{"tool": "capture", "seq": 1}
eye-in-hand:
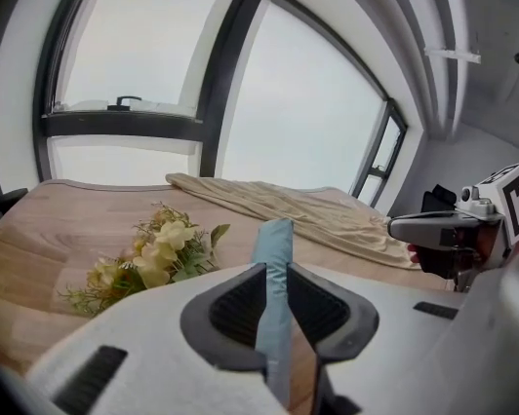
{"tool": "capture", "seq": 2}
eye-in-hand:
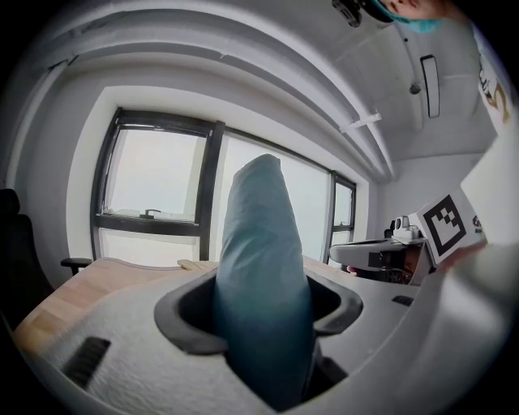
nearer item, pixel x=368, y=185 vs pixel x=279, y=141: pixel x=279, y=141
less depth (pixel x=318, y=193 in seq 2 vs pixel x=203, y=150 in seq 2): pixel x=203, y=150 in seq 2
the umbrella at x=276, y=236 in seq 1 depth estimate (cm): 22.8
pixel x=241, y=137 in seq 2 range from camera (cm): 107.5
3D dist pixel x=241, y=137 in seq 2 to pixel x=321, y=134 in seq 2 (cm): 86.1
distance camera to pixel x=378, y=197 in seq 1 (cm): 201.8
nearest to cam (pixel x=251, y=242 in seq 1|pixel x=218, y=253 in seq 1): pixel x=218, y=253 in seq 1
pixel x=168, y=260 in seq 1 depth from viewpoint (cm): 16.6
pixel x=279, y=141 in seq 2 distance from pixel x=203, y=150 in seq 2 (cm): 74.5
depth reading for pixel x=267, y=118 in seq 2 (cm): 83.9
